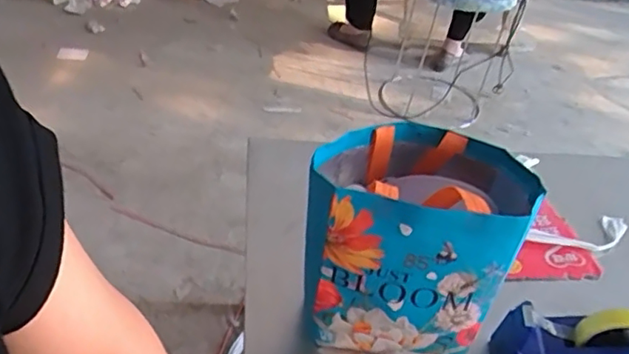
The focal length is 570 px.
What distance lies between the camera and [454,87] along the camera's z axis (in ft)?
7.503

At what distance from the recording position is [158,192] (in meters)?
1.784

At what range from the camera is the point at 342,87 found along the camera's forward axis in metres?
2.388

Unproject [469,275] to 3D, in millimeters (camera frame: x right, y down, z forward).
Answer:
(164, 107, 639)

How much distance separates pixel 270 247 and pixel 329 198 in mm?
294

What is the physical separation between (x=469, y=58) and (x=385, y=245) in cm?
201.4

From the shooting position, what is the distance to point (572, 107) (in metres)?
2.414

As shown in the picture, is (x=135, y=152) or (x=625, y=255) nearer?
(x=625, y=255)

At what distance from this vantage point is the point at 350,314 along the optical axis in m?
0.694

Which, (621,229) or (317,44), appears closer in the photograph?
(621,229)

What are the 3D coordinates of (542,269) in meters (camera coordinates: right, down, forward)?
(0.349, 0.145, 0.933)

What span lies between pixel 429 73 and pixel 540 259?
1.605 meters

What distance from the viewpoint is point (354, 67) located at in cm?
244.2

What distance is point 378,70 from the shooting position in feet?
8.035

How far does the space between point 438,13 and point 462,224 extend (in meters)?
2.298

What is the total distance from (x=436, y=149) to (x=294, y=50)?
5.941ft

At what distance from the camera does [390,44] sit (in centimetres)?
259.2

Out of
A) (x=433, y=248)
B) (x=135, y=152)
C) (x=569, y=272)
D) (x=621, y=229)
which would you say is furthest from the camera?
(x=135, y=152)

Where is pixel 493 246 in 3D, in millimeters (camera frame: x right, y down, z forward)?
(181, 72, 616)

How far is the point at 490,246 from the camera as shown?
2.019 ft

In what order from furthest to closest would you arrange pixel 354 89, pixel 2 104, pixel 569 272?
pixel 354 89
pixel 569 272
pixel 2 104

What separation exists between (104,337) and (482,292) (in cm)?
45.8

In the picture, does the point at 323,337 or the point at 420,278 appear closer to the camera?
the point at 420,278
